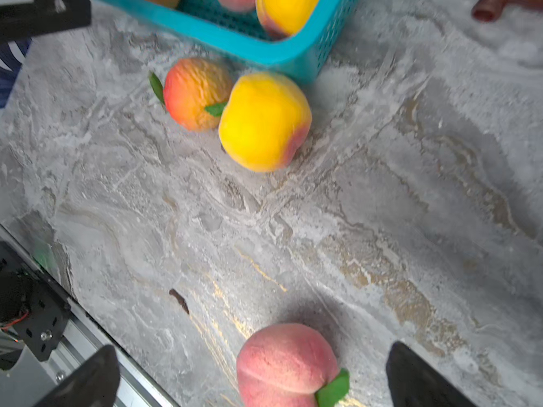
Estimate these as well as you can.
1. To line up with the leaf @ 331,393, should the gripper slide right or left?
a) left b) right
b) right
2. Is the teal basket @ 231,32 positioned right of where the gripper is?
a) Yes b) No
b) No
3. Which vertical direction in the frame gets the teal basket @ 231,32 over to the leaf?
a) up b) down
b) down
4. Would going 8 cm forward leave the gripper's fingertips short of the leaf?
a) Yes b) No
b) No
